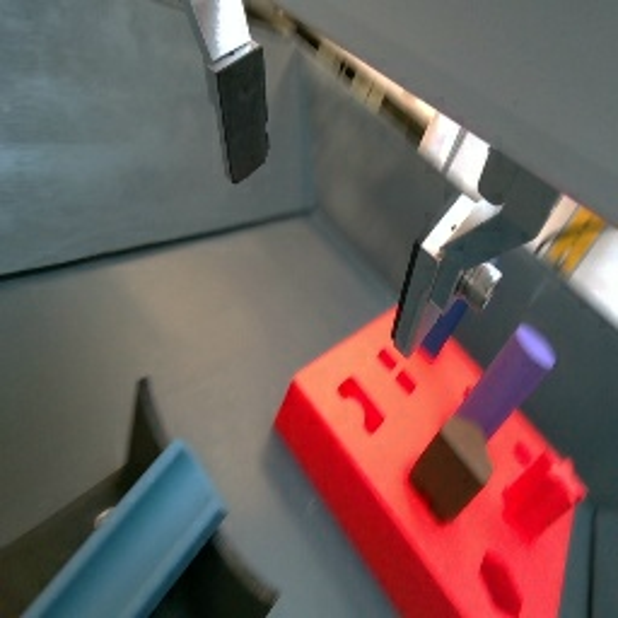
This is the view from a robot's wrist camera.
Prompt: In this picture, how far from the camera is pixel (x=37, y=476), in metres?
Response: 0.239

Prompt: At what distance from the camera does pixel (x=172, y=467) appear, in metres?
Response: 0.199

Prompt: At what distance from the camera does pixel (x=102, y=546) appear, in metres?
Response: 0.186

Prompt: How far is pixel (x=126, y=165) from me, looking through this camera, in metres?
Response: 0.391

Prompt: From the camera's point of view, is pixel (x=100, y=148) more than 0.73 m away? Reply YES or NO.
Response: NO

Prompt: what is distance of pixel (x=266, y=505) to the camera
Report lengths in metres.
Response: 0.294

